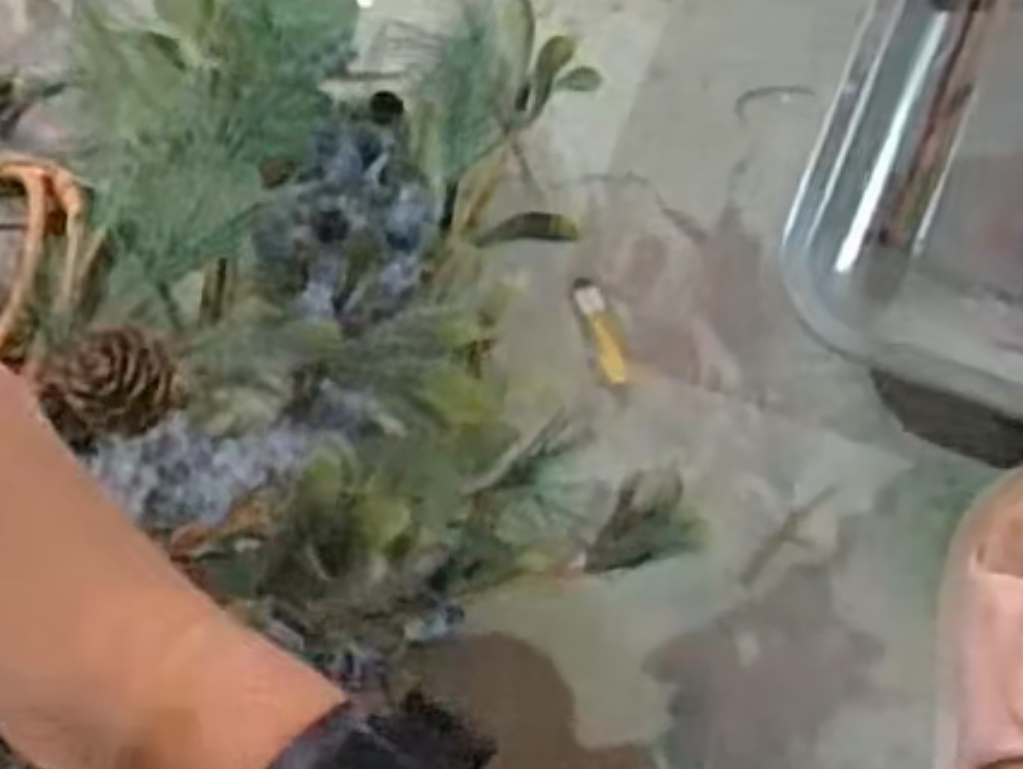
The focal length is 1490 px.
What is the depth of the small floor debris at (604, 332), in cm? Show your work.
Opposite edges: (579, 278), (621, 388)
Real size ~ 5.3 cm
Apparent size = sqrt((621 - 579)**2 + (388 - 278)**2) = 118 px
Depth = focal length * real size / apparent size = 1490 * 5.3 / 118 = 66.9 cm
